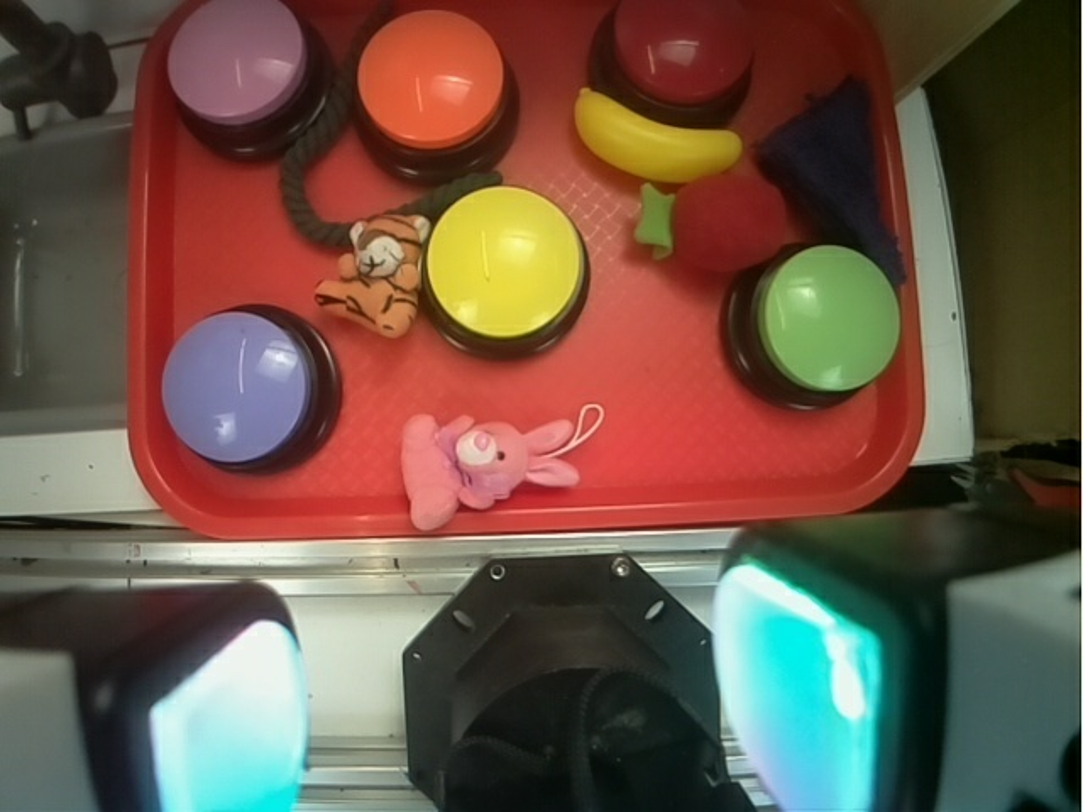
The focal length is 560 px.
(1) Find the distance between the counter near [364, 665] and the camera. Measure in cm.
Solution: 28.2cm.
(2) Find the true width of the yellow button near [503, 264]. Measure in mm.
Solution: My estimate is 80mm.
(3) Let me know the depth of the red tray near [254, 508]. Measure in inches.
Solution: Looks like 11.2in.
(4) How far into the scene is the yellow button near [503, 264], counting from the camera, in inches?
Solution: Roughly 10.2in from the viewpoint.
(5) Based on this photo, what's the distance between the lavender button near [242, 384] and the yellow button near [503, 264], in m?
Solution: Roughly 0.134m.
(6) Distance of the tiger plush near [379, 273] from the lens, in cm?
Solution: Somewhere near 26.3cm.
